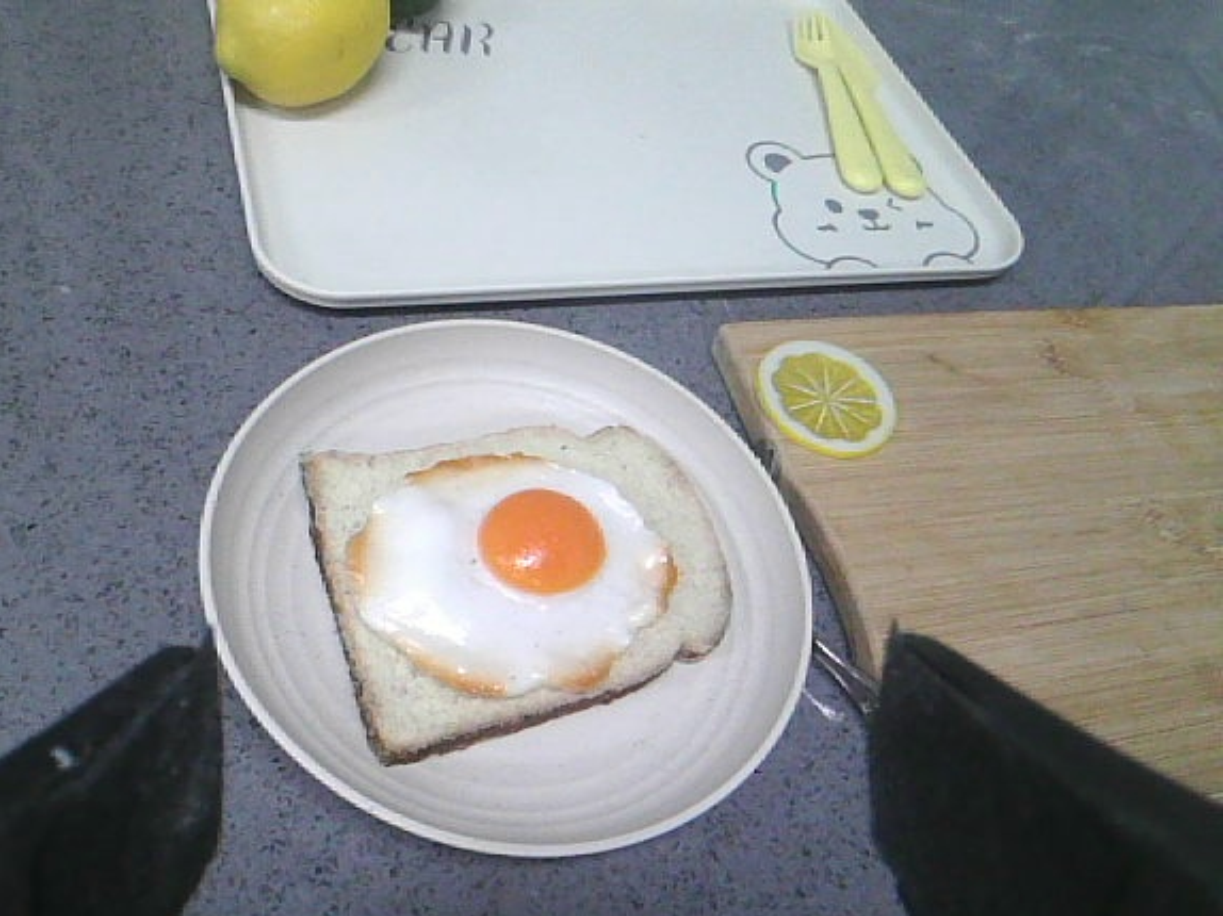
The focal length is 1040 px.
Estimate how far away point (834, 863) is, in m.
0.324
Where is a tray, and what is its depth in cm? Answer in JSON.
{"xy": [557, 148], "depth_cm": 51.1}
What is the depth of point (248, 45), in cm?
44.6
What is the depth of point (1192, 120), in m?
0.672
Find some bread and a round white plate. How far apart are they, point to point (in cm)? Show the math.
Bread: pixel (416, 718), depth ≈ 30.4 cm
Round white plate: pixel (610, 776), depth ≈ 32.2 cm
Gap in the image plane ≈ 6.1 cm
Depth gap = 32.2 − 30.4 = 1.8 cm
Total distance = √(gap in the image plane² + depth gap²) = √(6.1² + 1.8²) = 6.4 cm
